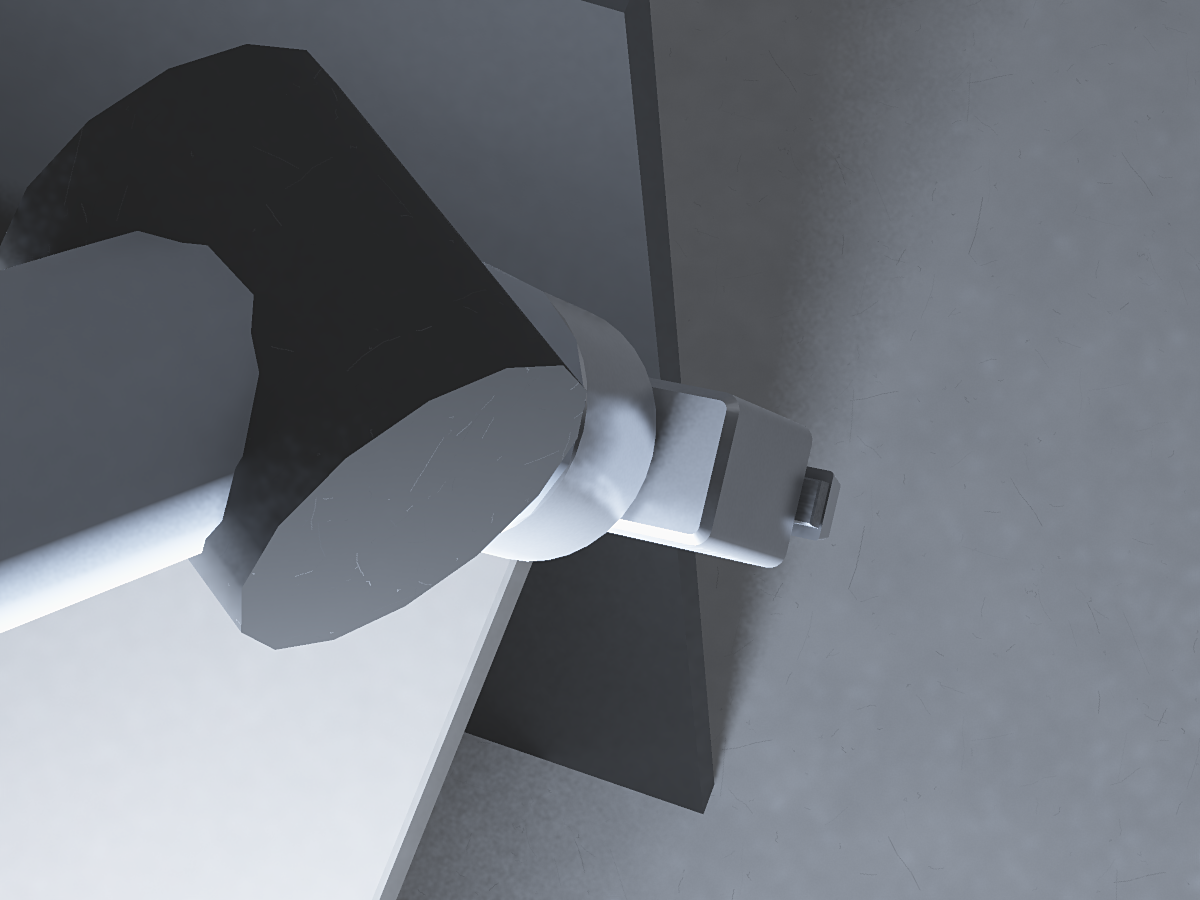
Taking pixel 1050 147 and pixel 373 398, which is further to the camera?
pixel 1050 147

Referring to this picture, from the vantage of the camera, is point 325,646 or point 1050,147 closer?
point 325,646

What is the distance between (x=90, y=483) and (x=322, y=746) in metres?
0.507

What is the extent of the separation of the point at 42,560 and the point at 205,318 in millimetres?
55

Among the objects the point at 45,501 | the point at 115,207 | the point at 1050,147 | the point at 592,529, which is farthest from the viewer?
the point at 1050,147

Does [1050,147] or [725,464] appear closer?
[725,464]

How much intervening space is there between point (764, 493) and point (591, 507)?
52mm

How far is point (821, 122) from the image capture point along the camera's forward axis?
1.896 metres

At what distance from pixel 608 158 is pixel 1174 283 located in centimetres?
94.7

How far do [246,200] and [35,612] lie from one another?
8.7 centimetres

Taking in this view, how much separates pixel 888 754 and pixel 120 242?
124.6 centimetres

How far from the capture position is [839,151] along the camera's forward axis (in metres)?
1.887

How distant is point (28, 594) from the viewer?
493 mm

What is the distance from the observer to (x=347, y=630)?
0.571 meters

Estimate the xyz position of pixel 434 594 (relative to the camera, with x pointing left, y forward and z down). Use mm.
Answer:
(60, 1010, 52)

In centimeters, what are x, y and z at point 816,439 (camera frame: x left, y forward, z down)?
(-14.0, 180.6, -0.7)

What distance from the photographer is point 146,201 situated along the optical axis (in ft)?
1.741

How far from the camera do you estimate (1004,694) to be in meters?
1.731

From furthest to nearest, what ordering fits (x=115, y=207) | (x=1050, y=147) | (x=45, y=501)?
(x=1050, y=147) > (x=115, y=207) > (x=45, y=501)

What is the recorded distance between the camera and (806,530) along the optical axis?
68.9 cm

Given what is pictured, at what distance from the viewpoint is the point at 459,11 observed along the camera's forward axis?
90.7 centimetres

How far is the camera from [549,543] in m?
0.637

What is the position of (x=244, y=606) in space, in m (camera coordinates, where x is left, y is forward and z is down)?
(0.067, 0.530, 0.030)
